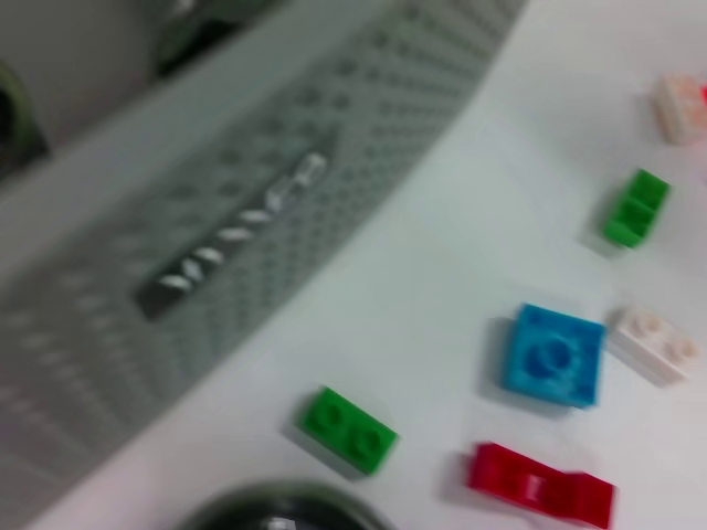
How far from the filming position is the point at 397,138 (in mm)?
204

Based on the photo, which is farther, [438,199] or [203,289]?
[438,199]

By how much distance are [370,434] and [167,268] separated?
117 mm

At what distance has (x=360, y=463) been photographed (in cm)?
22.3

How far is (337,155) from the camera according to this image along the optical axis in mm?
165

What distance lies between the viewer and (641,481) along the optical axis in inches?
9.57

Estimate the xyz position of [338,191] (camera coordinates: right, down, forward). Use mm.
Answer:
(-2, -22, 188)

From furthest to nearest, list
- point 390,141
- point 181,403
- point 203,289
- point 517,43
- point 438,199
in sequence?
1. point 517,43
2. point 438,199
3. point 181,403
4. point 390,141
5. point 203,289

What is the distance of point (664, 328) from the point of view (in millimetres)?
257

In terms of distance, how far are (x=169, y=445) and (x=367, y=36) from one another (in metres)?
0.15

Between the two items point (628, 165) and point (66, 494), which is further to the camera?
point (628, 165)

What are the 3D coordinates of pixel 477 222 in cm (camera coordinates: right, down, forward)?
(5.4, -1.9, 27.7)

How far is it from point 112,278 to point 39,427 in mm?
47

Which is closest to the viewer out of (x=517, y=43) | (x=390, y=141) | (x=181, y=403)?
(x=390, y=141)

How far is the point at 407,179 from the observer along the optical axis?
281mm

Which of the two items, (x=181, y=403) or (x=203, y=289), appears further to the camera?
(x=181, y=403)

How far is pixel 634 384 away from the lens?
10.15 inches

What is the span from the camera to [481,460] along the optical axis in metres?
0.23

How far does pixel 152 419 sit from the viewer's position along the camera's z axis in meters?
0.21

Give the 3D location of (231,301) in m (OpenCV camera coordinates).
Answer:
(-0.031, 0.009, 0.180)

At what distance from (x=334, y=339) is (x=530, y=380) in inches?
2.84

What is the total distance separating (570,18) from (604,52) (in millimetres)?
24

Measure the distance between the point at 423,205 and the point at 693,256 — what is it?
0.12 metres
